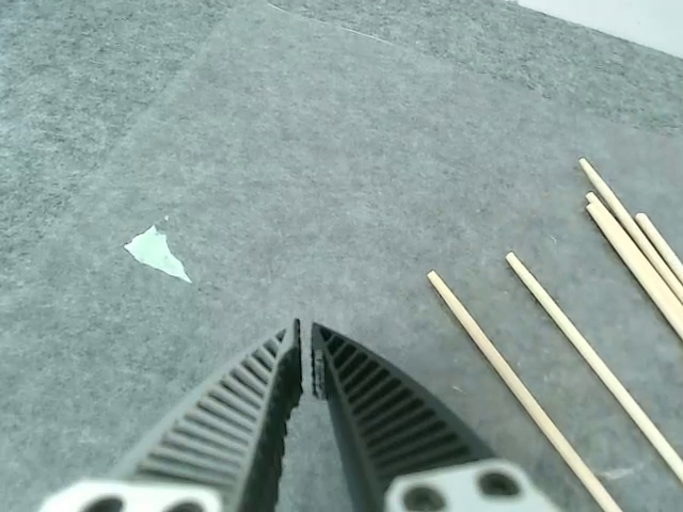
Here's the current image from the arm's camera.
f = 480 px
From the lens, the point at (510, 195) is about 27.8 centimeters away.
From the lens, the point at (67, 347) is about 19.6 centimeters away.
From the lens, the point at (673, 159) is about 31.7 centimeters away.
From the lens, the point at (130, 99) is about 27.1 centimeters away.
